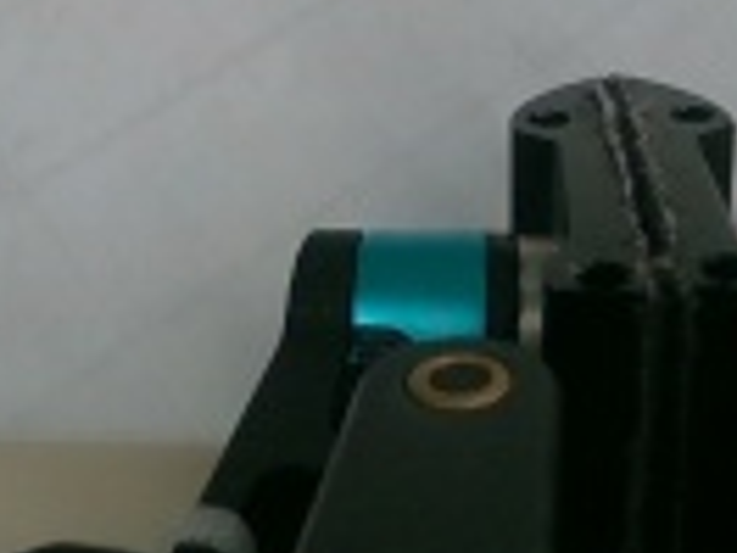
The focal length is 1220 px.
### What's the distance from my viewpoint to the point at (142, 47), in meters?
0.123 m

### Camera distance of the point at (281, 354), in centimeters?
7.6 cm

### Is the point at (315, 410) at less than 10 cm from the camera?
yes

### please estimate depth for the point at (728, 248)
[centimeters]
7.2 cm

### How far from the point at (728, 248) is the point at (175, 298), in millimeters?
56 mm

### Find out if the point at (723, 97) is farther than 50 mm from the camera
yes

